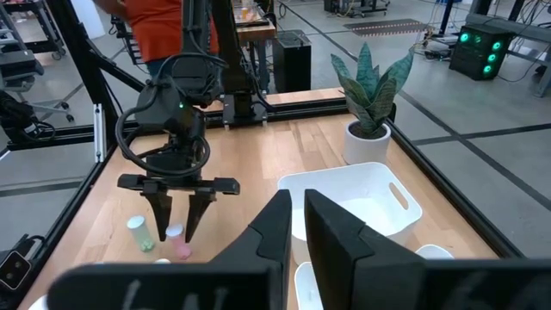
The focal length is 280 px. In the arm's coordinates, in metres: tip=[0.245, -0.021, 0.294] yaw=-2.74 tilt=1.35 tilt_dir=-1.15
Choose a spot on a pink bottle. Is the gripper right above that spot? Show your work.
Pink bottle: pixel (175, 229)
Spot straight below the gripper: below the picture
Gap right in the picture ≈ -0.180 m
Gap up in the picture ≈ 0.210 m
Picture right, in the arm's axes = (cos(yaw), sin(yaw)) = (cos(-2.74), sin(-2.74)) = (-0.920, -0.391)
Picture up, in the arm's axes = (-sin(yaw), cos(yaw)) = (0.391, -0.920)
Move = gap right * picture right + gap up * picture up = -0.180 * (-0.920, -0.391) + 0.210 * (0.391, -0.920) = (0.248, -0.123) m
Goal = tip + move = (0.245, -0.021) + (0.248, -0.123) = (0.493, -0.144) m
Length of the move = sqrt(0.248^2 + (-0.123)^2) = 0.277 m
Lined up (within 0.02 m)? 0.277 >= 0.02, so no
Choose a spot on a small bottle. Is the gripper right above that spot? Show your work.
Small bottle: pixel (136, 225)
Spot straight below the gripper: below the picture
Gap right in the picture ≈ -0.241 m
Gap up in the picture ≈ 0.215 m
Picture right, in the arm's axes = (cos(yaw), sin(yaw)) = (cos(-2.74), sin(-2.74)) = (-0.920, -0.391)
Picture up, in the arm's axes = (-sin(yaw), cos(yaw)) = (0.391, -0.920)
Move = gap right * picture right + gap up * picture up = -0.241 * (-0.920, -0.391) + 0.215 * (0.391, -0.920) = (0.306, -0.104) m
Goal = tip + move = (0.245, -0.021) + (0.306, -0.104) = (0.551, -0.125) m
Length of the move = sqrt(0.306^2 + (-0.104)^2) = 0.323 m
Lined up (within 0.02 m)? 0.323 >= 0.02, so no
